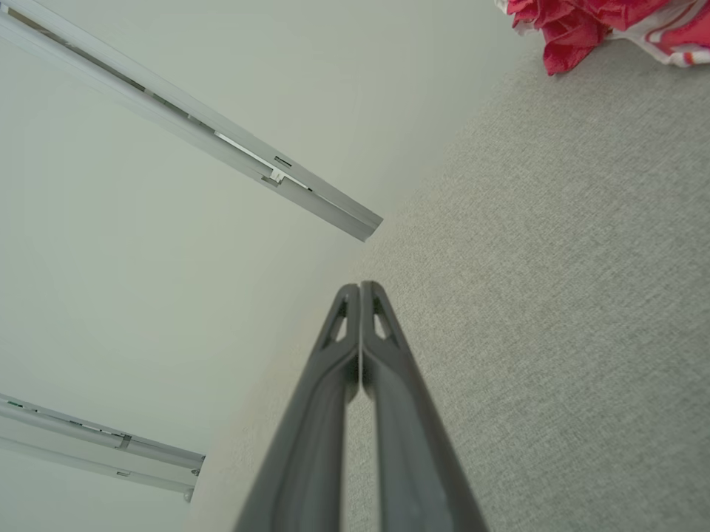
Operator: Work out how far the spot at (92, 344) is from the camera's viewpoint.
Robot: 0.958 m
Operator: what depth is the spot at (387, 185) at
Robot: 0.757 m
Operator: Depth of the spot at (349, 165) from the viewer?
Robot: 0.729 m
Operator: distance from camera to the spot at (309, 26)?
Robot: 0.596 m
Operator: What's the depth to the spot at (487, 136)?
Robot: 0.334 m
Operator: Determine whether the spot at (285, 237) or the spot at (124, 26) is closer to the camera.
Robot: The spot at (124, 26)
